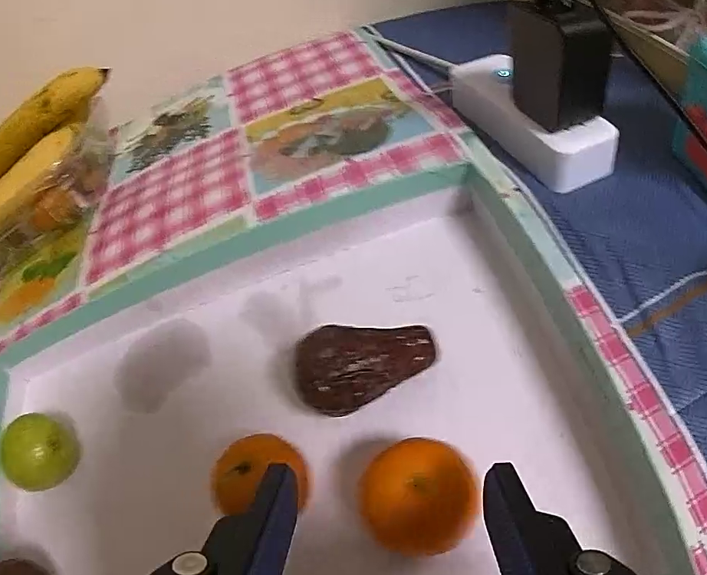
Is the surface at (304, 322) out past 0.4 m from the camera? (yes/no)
no
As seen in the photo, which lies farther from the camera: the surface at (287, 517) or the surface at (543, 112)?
the surface at (543, 112)
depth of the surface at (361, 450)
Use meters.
roughly 0.170 m
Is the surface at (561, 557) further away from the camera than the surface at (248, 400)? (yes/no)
no
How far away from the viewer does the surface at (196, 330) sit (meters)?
roughly 0.225 m
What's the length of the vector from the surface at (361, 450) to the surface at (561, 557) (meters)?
roughly 0.107 m
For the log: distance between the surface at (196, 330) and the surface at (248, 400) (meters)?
roughly 0.052 m
